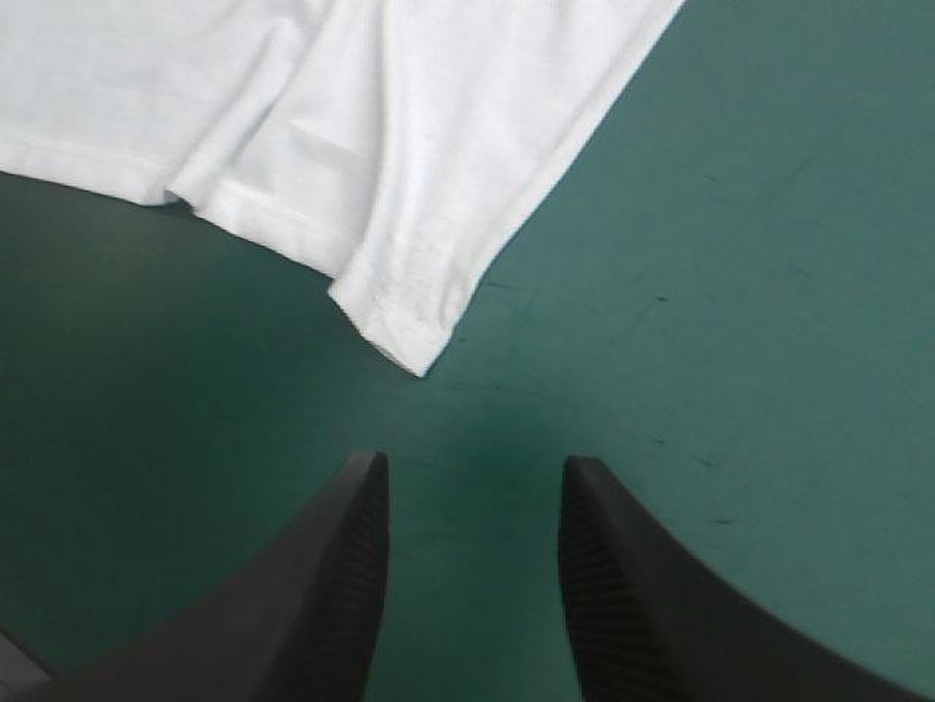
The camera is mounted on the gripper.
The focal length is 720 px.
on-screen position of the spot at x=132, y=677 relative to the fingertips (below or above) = below
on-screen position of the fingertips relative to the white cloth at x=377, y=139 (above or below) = below
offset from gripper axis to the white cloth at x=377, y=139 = 4.1 cm left, 3.4 cm up
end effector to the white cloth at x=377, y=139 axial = 22.0 cm
